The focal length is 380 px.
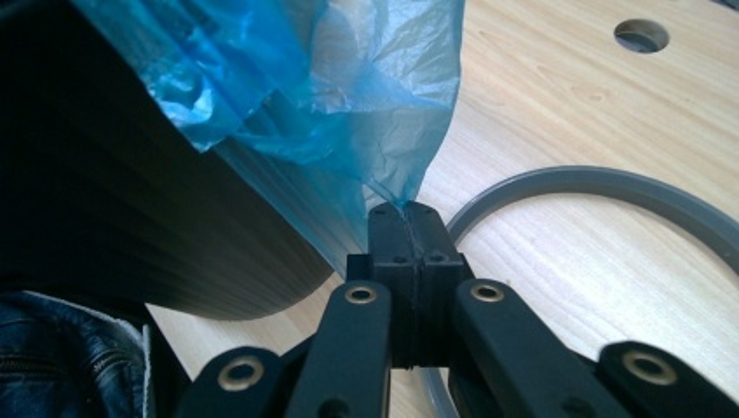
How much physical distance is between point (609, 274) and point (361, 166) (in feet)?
0.813

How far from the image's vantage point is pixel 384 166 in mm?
129

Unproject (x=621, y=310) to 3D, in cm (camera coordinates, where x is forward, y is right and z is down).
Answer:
(26.8, 18.1, 7.2)

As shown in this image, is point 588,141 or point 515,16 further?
point 515,16

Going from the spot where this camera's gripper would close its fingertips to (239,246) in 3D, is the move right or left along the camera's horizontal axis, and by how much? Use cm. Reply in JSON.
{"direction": "left", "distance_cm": 7.3}

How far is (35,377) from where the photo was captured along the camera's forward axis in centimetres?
26.3

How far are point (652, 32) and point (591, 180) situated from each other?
210 mm

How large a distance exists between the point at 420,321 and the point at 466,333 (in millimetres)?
18

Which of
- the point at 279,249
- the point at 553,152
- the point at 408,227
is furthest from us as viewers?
the point at 553,152

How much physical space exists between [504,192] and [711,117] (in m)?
0.207

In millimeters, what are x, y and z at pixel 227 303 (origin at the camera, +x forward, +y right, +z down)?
(244, -91, 61)

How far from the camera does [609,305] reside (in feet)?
0.888

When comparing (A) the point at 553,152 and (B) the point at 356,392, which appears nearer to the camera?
(B) the point at 356,392

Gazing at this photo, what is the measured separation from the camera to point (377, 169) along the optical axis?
0.128 m

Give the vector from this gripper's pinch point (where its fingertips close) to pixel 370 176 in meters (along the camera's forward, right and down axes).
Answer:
(0.015, -0.008, -0.020)

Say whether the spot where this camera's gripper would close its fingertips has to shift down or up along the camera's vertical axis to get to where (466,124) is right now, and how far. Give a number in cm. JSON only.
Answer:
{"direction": "up", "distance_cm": 8.8}

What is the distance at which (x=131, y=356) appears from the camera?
0.329 meters

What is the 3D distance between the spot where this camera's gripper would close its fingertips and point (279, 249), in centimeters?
11.6

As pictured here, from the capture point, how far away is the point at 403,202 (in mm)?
136

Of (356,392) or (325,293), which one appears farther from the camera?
(325,293)

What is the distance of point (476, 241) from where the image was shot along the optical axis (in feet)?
0.991

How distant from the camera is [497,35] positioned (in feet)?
1.310

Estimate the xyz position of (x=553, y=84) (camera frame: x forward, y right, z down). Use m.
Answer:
(0.363, 0.179, -0.122)

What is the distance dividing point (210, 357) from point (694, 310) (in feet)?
1.154

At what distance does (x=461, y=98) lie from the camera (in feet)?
1.204

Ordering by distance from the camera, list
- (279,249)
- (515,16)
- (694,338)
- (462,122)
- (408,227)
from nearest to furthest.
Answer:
(408,227) → (279,249) → (694,338) → (462,122) → (515,16)

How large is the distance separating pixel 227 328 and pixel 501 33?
0.390 metres
